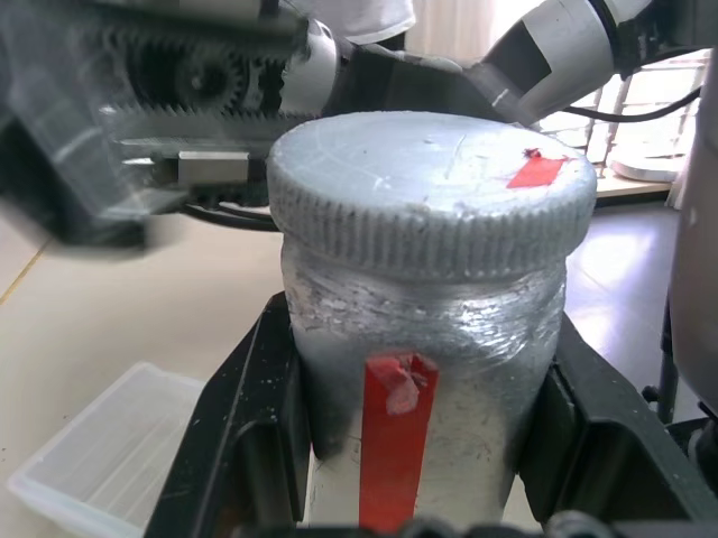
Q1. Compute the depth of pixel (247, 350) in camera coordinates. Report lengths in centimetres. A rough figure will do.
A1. 7 centimetres

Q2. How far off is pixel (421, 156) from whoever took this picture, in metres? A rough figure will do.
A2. 0.06 metres

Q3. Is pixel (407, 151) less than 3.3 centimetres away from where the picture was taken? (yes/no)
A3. no

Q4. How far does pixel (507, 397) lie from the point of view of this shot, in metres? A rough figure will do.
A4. 0.06 metres

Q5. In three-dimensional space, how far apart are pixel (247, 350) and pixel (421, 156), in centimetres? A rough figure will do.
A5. 4 centimetres

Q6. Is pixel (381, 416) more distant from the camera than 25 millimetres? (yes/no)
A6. yes

